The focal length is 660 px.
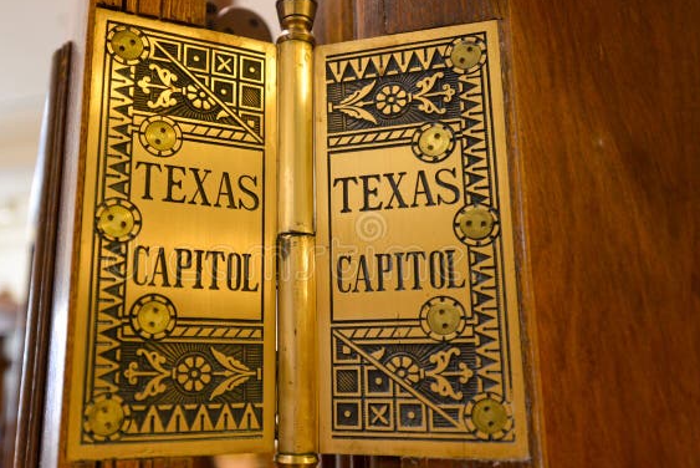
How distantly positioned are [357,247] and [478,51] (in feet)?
0.50

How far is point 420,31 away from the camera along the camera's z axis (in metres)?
0.45

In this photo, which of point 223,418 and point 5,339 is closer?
point 223,418

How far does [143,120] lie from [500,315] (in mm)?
255

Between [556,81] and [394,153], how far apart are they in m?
0.11

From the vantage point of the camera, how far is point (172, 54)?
43cm

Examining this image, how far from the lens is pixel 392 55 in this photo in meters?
0.46

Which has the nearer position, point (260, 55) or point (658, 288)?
point (658, 288)

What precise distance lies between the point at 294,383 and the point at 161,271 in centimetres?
11

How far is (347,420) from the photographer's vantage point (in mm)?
418

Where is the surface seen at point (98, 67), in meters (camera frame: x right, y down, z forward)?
(-0.16, -0.11, 0.41)

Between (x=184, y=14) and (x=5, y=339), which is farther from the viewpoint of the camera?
(x=5, y=339)

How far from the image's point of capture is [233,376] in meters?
0.41

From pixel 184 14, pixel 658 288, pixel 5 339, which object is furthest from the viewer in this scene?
pixel 5 339

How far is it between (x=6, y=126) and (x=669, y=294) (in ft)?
12.5

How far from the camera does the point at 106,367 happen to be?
0.37 m

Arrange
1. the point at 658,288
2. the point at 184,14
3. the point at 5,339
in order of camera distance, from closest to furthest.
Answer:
the point at 658,288, the point at 184,14, the point at 5,339

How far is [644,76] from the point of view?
0.41m

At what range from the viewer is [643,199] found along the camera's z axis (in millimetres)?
391

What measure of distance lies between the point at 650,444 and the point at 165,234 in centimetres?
30

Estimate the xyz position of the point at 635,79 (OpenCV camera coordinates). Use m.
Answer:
(0.17, -0.09, 0.41)

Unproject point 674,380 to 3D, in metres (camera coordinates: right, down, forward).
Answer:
(0.17, 0.08, 0.37)

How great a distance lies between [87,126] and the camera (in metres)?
0.40
